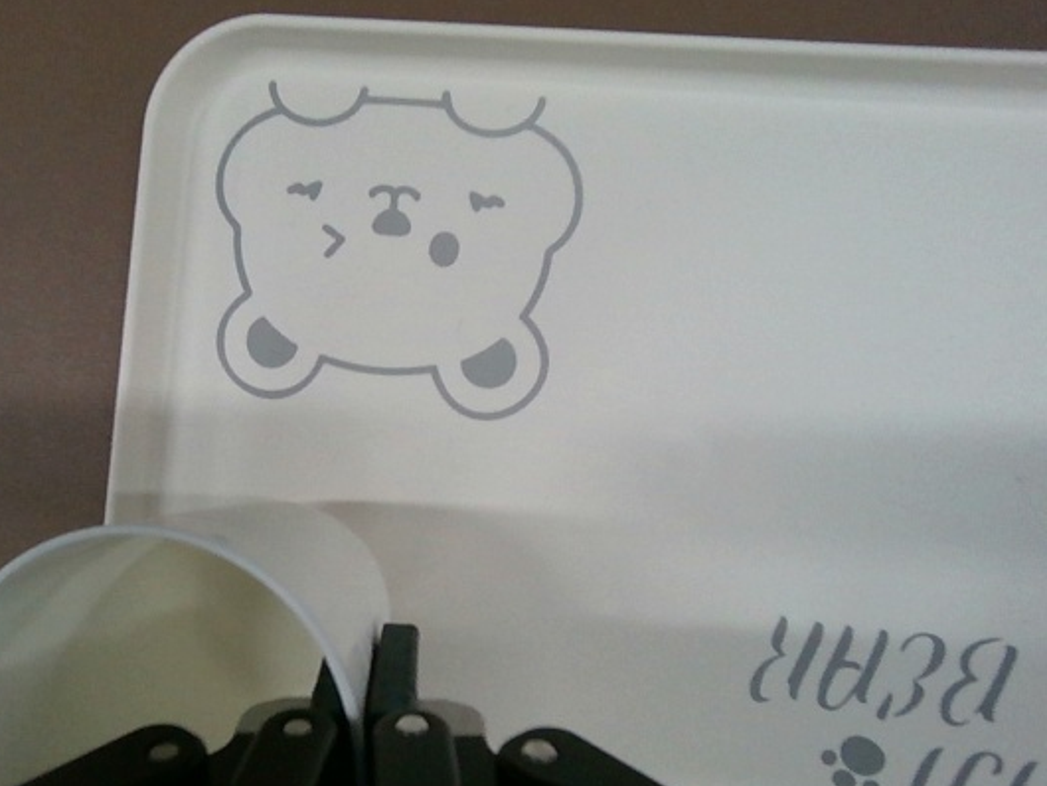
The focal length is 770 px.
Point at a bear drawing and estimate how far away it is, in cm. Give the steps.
Position in the image: (398, 251)
Edge pixels: (233, 240), (552, 261)
Size in the image = √((552 - 233)² + (261 - 240)²) = 320 px
Real size ≈ 9.1 cm
Distance = focal length · real size / size in the image = 770 · 9.1 / 320 = 21.9 cm
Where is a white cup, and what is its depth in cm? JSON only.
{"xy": [121, 698], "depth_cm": 17.1}
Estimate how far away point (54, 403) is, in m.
0.230
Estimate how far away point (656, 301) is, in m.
0.209
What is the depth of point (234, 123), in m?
0.221
